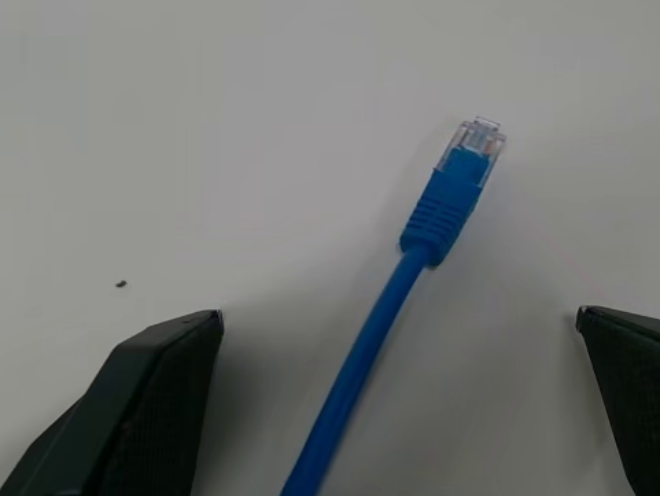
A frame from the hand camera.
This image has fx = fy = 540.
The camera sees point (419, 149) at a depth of 5.1 inches.
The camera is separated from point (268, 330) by 4.0 inches.
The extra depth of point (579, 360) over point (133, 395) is 1.4 inches.
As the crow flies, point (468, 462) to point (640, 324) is 1.4 inches.
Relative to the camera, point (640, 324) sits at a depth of 3.2 inches.
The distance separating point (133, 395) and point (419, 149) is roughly 3.5 inches.
